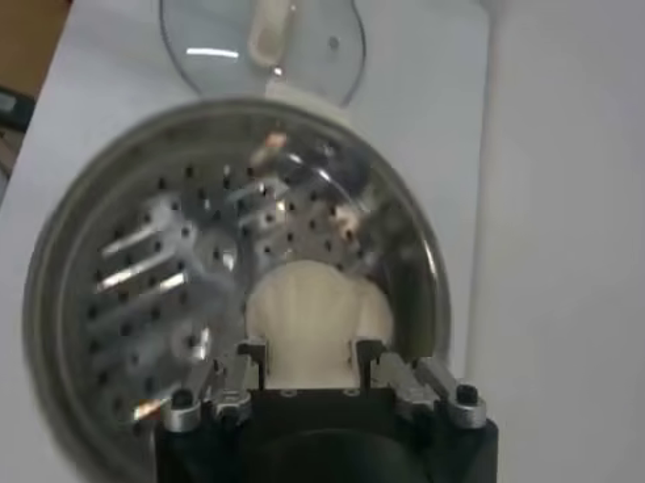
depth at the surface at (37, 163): 45.1 cm
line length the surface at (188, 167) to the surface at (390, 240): 18.5 cm
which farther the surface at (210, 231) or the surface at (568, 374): The surface at (568, 374)
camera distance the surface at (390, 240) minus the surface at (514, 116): -28.7 cm
